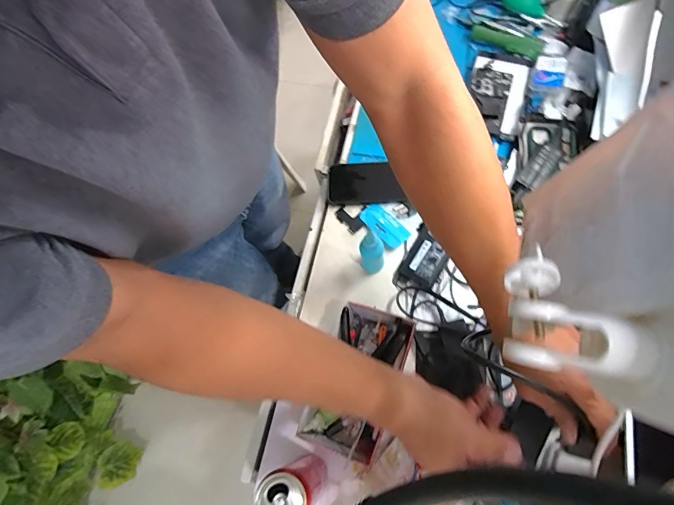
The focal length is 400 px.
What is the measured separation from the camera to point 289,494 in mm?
401

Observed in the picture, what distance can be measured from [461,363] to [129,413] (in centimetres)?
120.6

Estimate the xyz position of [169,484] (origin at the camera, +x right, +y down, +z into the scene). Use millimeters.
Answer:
(-504, 708, 1259)

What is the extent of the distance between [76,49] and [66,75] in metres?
0.01

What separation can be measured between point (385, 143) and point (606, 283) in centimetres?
24.3

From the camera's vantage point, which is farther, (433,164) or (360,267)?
(360,267)

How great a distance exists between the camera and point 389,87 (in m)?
0.32

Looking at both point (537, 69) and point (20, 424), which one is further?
point (20, 424)

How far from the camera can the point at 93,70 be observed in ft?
0.72

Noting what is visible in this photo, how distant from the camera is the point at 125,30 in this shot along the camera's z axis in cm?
22.2

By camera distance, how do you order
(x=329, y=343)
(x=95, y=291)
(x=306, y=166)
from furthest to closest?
1. (x=306, y=166)
2. (x=329, y=343)
3. (x=95, y=291)

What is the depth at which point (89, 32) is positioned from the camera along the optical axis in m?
0.21

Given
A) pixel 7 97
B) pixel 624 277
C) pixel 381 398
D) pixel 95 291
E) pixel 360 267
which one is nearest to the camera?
pixel 624 277

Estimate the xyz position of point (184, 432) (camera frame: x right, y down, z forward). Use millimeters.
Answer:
(-500, 602, 1373)

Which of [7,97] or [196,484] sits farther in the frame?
[196,484]

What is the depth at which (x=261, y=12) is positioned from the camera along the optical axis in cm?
30.9

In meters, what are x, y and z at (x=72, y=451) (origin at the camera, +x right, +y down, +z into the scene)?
(-0.635, 0.484, 1.024)

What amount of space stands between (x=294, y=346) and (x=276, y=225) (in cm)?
57.5

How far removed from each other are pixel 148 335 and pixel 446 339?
373mm

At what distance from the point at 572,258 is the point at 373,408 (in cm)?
20.8

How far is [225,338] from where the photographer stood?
35.3 centimetres

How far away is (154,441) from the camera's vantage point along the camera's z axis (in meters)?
1.30

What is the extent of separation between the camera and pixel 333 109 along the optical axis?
2.608 ft
